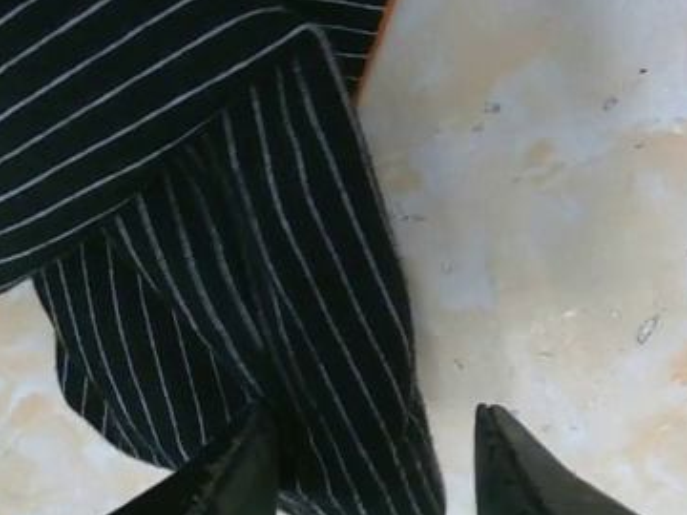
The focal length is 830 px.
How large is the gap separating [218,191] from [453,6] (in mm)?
58

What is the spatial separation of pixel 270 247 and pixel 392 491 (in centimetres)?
5.5

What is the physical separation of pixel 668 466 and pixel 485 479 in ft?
0.25

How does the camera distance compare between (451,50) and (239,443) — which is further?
(451,50)

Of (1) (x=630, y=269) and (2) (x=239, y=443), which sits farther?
(1) (x=630, y=269)

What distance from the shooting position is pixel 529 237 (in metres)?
0.17

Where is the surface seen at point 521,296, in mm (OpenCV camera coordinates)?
(38, 8, 175)

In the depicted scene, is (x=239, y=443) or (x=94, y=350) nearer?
(x=239, y=443)

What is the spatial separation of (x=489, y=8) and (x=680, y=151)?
0.05 metres

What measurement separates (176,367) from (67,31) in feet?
0.20

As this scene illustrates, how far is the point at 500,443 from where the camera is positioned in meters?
0.12

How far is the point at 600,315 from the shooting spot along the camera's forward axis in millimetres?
174

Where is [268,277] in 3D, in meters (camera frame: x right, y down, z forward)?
(-0.012, 0.003, 0.137)

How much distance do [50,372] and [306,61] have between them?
11.7 cm

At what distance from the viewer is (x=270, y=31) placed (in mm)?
121

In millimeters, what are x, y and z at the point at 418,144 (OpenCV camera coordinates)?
(15, -22, 166)

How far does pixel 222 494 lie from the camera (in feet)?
0.33

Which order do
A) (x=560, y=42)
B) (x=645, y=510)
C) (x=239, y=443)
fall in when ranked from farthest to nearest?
(x=645, y=510) → (x=560, y=42) → (x=239, y=443)

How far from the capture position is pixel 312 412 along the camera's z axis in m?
0.15

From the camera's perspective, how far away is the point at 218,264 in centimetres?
14.0

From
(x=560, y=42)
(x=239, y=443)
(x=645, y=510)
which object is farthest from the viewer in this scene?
(x=645, y=510)

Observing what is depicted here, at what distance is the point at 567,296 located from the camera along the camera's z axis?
0.568ft

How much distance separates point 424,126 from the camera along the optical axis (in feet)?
0.54
